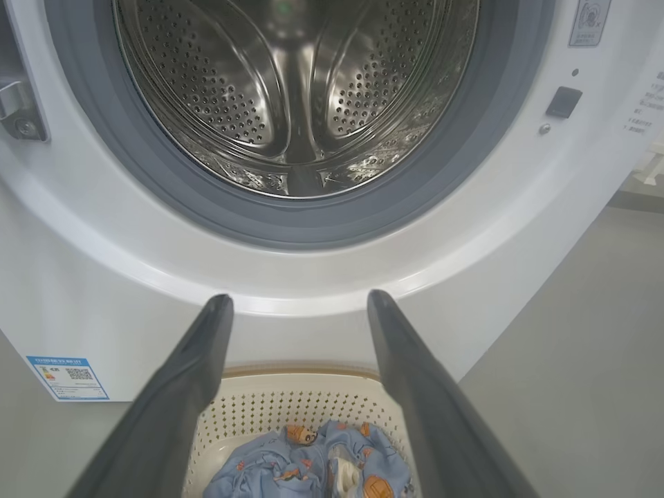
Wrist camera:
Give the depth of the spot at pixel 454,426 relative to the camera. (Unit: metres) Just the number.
0.067

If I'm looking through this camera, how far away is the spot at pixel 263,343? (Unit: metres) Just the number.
0.395

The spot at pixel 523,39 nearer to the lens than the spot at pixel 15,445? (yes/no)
yes

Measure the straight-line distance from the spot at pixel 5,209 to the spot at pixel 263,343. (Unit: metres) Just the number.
0.270

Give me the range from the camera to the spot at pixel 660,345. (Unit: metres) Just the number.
0.769

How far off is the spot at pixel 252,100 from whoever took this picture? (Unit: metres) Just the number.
0.521

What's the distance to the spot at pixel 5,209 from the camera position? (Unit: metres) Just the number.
0.232

